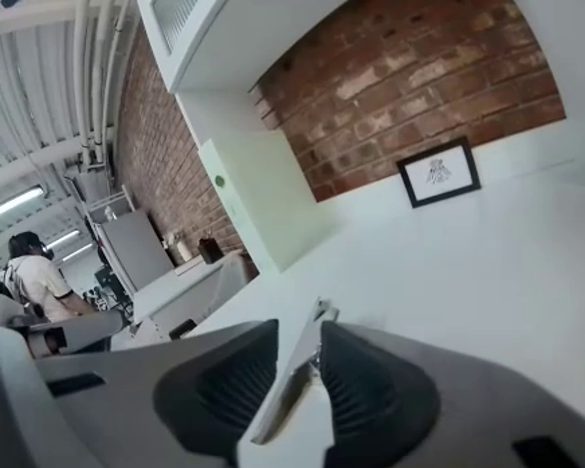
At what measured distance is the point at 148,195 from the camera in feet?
5.990

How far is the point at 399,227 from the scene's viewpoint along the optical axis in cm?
36.8

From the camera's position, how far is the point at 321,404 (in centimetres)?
14.1

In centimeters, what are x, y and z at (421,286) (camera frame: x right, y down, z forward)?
(14.7, 6.2, 20.5)

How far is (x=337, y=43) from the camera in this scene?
394 mm

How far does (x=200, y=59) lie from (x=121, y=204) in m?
2.773

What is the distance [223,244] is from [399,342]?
126.5cm

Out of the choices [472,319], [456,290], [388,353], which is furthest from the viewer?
[456,290]

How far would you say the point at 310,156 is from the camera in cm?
61.4

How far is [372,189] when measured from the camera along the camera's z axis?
475 millimetres

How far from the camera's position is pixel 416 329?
162 mm

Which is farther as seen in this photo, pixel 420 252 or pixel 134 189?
pixel 134 189

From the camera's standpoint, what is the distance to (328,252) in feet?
1.388

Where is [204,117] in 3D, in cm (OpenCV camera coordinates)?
(-22.2, -28.8, 43.6)

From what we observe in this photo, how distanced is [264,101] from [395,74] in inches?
16.66

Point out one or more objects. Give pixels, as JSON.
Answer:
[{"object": "person", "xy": [34, 279]}]

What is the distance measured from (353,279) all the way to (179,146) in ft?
4.057

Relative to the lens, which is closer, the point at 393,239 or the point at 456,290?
the point at 456,290
